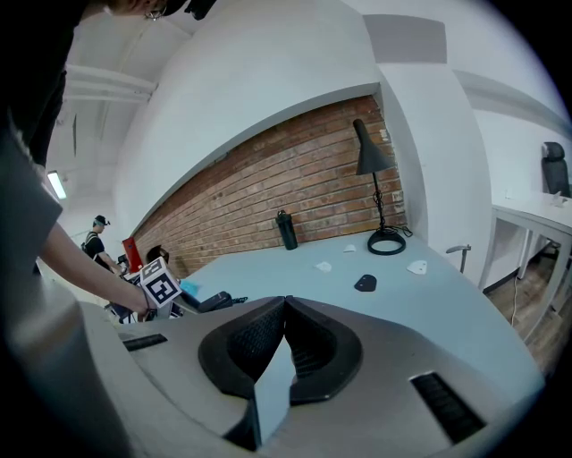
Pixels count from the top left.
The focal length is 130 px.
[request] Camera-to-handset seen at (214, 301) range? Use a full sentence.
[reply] In this image, the depth of the handset seen at (214, 301) is roughly 32.2 cm.
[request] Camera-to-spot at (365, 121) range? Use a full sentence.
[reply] In this image, the depth of the spot at (365, 121) is roughly 49.5 cm.
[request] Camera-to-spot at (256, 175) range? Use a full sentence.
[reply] In this image, the depth of the spot at (256, 175) is roughly 75.9 cm.
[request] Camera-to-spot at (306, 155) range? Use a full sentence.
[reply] In this image, the depth of the spot at (306, 155) is roughly 63.9 cm.
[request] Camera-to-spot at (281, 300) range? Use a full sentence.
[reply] In this image, the depth of the spot at (281, 300) is roughly 9.9 cm.
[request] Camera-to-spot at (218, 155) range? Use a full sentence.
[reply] In this image, the depth of the spot at (218, 155) is roughly 73.2 cm.
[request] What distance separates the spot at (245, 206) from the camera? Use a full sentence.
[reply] Along the camera's viewing axis, the spot at (245, 206) is 84.0 cm out.
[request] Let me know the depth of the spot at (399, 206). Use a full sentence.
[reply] Seen from the camera, the spot at (399, 206) lies at a depth of 54.9 cm.
